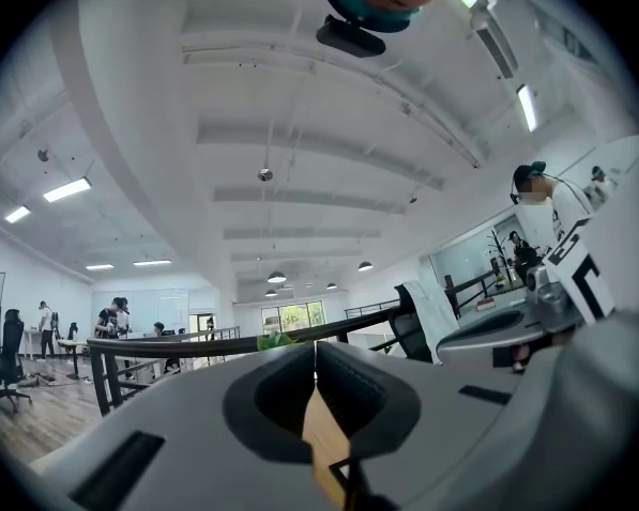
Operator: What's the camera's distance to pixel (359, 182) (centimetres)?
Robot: 356.2
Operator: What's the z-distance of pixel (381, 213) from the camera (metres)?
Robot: 4.816
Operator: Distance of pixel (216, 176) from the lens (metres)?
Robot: 2.577
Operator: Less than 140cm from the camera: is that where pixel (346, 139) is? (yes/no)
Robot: no
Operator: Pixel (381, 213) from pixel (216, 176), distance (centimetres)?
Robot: 446.8
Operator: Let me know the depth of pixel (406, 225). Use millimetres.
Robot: 5284
